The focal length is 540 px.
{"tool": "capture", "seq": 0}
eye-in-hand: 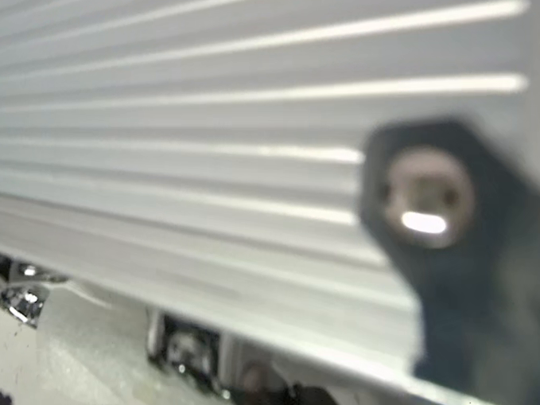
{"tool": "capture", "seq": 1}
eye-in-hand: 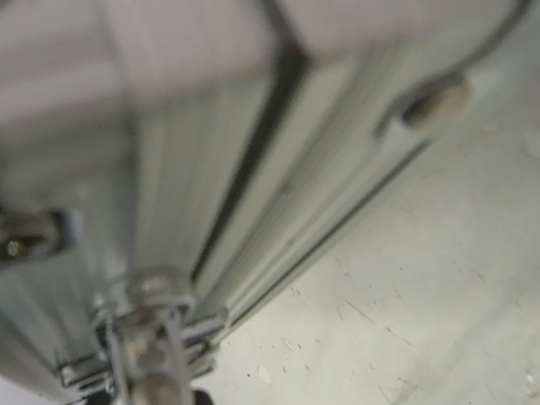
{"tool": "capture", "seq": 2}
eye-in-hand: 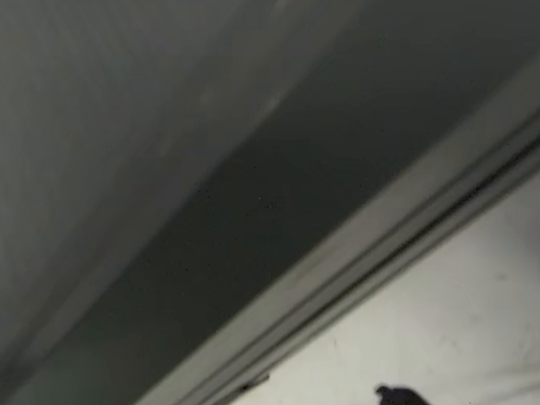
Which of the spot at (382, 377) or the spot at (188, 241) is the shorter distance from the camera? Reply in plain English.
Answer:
In the comparison between the spot at (382, 377) and the spot at (188, 241), the closer to the camera is the spot at (188, 241).
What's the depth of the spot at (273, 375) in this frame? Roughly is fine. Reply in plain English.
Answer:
The spot at (273, 375) lies at roughly 0.18 meters from the camera.
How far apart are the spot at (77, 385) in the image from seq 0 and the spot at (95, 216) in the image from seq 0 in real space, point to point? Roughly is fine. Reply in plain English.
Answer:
Measured in 3D, the distance from the spot at (77, 385) in the image from seq 0 to the spot at (95, 216) in the image from seq 0 is 0.11 meters.
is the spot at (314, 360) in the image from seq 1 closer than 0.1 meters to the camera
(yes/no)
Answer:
No
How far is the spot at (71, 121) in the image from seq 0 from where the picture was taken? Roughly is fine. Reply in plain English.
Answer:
From where the picture was taken, the spot at (71, 121) in the image from seq 0 is about 0.08 meters away.
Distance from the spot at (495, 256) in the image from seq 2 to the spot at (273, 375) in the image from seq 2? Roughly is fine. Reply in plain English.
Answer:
Between the spot at (273, 375) in the image from seq 2 and the spot at (495, 256) in the image from seq 2, the distance is 0.07 meters.
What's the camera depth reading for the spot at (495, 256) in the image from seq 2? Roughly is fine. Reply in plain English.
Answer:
The camera is separated from the spot at (495, 256) in the image from seq 2 by 0.14 meters.
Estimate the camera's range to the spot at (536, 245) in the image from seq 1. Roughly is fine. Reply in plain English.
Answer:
The spot at (536, 245) in the image from seq 1 has a depth from the camera of 0.13 meters.
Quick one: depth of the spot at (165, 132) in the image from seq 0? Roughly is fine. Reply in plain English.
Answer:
The spot at (165, 132) in the image from seq 0 has a depth from the camera of 0.07 meters.
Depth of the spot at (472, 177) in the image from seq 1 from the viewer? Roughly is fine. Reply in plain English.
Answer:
Looking through the camera, the spot at (472, 177) in the image from seq 1 is about 0.13 meters away.
